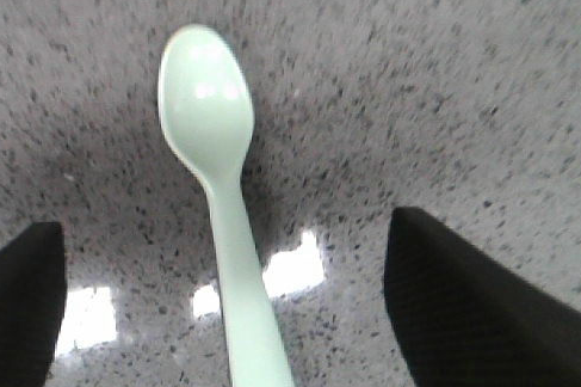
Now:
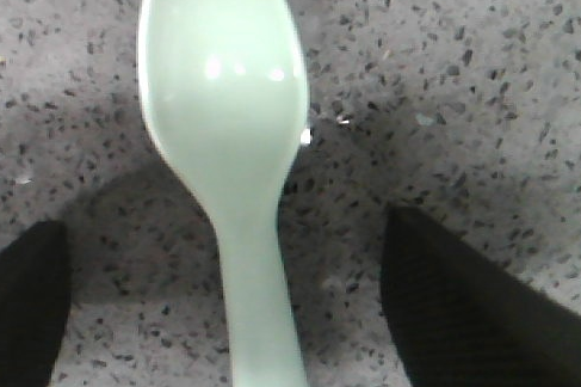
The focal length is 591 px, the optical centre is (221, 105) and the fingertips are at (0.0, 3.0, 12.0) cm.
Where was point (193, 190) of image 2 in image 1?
[190, 166]
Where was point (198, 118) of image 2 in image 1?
[192, 123]
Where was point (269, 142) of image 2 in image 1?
[234, 133]
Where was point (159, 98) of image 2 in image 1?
[170, 111]
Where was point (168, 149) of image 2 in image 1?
[175, 142]
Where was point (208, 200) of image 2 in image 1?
[199, 170]
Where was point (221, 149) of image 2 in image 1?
[206, 140]
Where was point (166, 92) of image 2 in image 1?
[174, 108]
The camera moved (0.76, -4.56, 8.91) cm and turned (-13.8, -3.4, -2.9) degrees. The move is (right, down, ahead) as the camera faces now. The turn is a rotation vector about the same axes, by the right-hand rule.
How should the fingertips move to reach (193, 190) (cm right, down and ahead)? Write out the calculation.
Match in image 1: (190, 166)
Lens distortion: small
Corrected for the turn = (190, 166) rotated by (13.8, 3.4, 2.9) degrees = (226, 22)
Shift in y = 22 - 190 = -168 px
Pixels from centre = 22 - 105 = -83 px
Depth = (focal length * move down - pixels from centre * move ahead) / shift = (591 * (-4.56) - (-83) * 8.91) / (-168) = (-2694.96 - (-739.53)) / (-168) = -1955.43 / (-168) = 11.6 cm
Right of the camera = (x - centre x) * depth / focal length = (193 - 221) * 11.6 / 591 = -0.5 cm
Down from the camera = (y - centre y) * depth / focal length = (190 - 105) * 11.6 / 591 = 1.7 cm
Offset = (right, down, depth) - fingertips = (-0.5, 1.7, 11.6) - (0.0, 3.0, 12.0) = (-0.5, -1.3, -0.4) cm
Would closing now pinch that exact spot? maybe
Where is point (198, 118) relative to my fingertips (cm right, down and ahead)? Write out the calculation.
Match in image 1: (192, 123)
Lens distortion: small
Corrected for the turn = (192, 123) rotated by (13.8, 3.4, 2.9) degrees = (230, -22)
Shift in y = -22 - 118 = -140 px
Pixels from centre = -22 - 105 = -127 px
Depth = (focal length * move down - pixels from centre * move ahead) / shift = (591 * (-4.56) - (-127) * 8.91) / (-140) = (-2694.96 - (-1131.57)) / (-140) = -1563.39 / (-140) = 11.2 cm
Right of the camera = (x - centre x) * depth / focal length = (198 - 221) * 11.2 / 591 = -0.4 cm
Down from the camera = (y - centre y) * depth / focal length = (118 - 105) * 11.2 / 591 = 0.2 cm
Offset = (right, down, depth) - fingertips = (-0.4, 0.2, 11.2) - (0.0, 3.0, 12.0) = (-0.4, -2.8, -0.8) cm
Would closing now pinch that exact spot? no
